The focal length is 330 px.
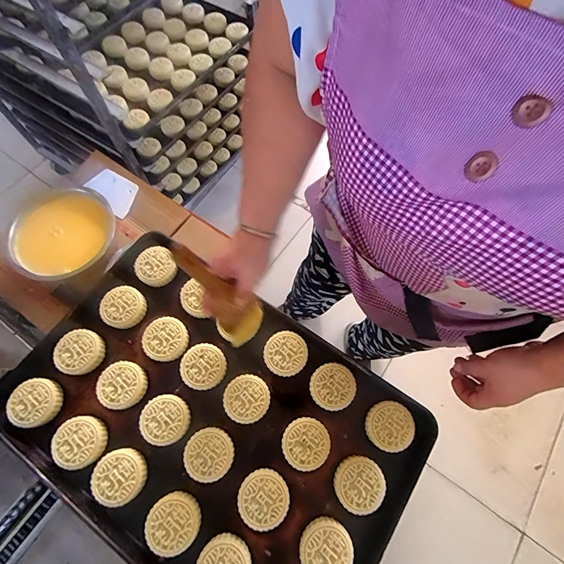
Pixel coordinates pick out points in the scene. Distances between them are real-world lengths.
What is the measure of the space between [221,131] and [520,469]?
159.2 cm

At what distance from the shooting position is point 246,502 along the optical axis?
0.457 meters

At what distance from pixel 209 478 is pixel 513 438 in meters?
1.140

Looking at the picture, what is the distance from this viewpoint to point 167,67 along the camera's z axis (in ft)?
3.259

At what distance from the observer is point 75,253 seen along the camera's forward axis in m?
0.731

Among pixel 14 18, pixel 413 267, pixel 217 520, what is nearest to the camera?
pixel 413 267

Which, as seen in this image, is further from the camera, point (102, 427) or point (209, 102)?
point (209, 102)

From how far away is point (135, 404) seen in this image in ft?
1.700

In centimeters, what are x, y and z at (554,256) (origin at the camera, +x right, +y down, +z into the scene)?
(15.7, -1.5, 18.8)

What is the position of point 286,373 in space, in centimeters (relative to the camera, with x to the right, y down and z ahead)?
(0.8, 14.7, 52.5)

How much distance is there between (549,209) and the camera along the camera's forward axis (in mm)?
175

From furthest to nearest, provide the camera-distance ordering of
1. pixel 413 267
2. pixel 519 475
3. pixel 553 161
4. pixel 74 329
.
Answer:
pixel 519 475 > pixel 74 329 > pixel 413 267 > pixel 553 161

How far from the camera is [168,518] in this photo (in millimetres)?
451

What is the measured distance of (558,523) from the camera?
1.023 m

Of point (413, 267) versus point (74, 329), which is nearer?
point (413, 267)

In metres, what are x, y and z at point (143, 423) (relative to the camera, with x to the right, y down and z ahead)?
(-0.210, 0.214, 0.495)

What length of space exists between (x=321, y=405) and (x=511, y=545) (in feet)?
3.344

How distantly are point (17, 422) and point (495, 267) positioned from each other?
2.136 feet

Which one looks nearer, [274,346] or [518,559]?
[274,346]

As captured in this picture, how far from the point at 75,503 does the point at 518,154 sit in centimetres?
63.8

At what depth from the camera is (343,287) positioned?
760mm

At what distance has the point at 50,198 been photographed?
76.5 centimetres

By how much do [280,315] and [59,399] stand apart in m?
0.375
